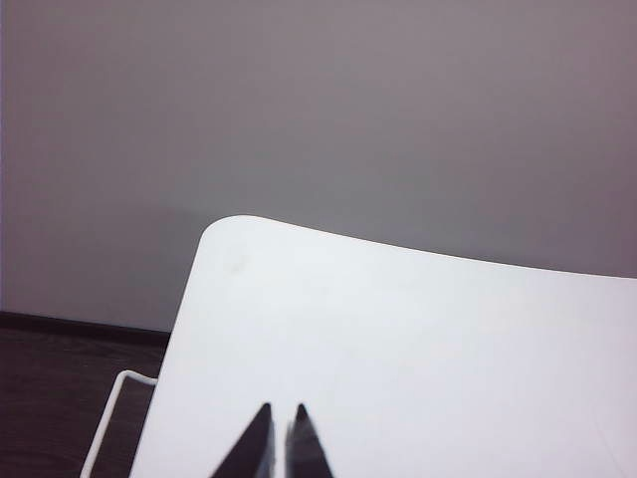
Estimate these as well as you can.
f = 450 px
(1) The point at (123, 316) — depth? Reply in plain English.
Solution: Roughly 41.5 inches.
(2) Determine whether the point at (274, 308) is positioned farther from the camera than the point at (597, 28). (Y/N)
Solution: N
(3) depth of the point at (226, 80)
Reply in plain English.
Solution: Around 27.7 inches.
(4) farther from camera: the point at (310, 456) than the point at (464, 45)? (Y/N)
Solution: N
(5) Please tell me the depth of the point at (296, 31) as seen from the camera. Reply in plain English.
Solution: Somewhere near 25.7 inches.
